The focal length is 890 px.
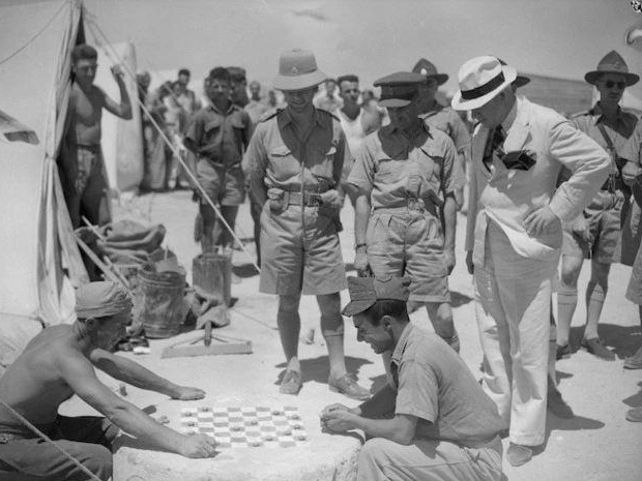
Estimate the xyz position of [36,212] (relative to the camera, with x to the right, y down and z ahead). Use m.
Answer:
(-2.24, -0.22, 6.98)

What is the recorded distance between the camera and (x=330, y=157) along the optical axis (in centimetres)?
553

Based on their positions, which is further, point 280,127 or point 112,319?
point 280,127

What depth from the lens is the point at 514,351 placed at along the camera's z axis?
4795mm

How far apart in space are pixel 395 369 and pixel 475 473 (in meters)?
0.59

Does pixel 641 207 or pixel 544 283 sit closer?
pixel 544 283

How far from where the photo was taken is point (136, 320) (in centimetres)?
690

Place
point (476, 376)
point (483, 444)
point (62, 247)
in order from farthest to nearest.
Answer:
point (62, 247)
point (476, 376)
point (483, 444)

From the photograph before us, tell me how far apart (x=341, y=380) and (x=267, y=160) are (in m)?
1.45

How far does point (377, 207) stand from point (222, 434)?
1.82 metres

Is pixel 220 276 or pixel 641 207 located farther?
pixel 220 276

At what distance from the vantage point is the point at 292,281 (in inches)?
218

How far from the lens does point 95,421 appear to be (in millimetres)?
4455

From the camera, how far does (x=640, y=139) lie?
594 cm

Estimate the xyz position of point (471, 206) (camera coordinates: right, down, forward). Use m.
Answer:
(0.85, -0.19, 5.04)

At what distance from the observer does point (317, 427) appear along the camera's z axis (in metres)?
4.46

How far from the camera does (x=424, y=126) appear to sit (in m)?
5.46

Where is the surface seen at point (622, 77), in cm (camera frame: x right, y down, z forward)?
(200, -108, 589)

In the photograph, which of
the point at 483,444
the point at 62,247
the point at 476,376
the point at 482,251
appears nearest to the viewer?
the point at 483,444

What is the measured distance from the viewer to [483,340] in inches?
194

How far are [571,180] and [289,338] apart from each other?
2.12 m

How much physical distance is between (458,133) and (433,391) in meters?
3.51

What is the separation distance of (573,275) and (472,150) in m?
1.82
